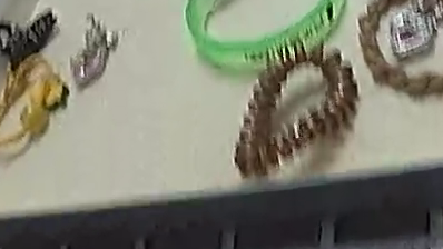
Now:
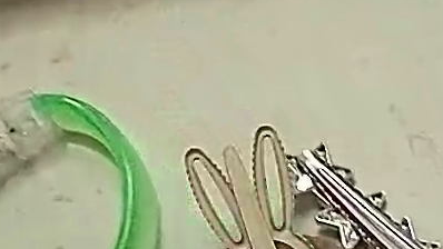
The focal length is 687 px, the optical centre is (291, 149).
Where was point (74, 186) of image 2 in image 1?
out of view
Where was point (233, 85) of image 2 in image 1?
out of view
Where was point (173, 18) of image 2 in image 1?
out of view
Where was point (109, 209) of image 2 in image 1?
out of view
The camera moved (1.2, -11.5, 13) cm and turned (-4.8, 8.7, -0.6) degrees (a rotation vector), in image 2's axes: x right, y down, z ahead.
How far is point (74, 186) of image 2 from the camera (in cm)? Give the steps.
In image 1: out of view, so can't triangulate
Depth ≈ 17.9 cm
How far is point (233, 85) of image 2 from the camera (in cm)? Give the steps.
In image 1: out of view, so can't triangulate
Depth ≈ 18.6 cm
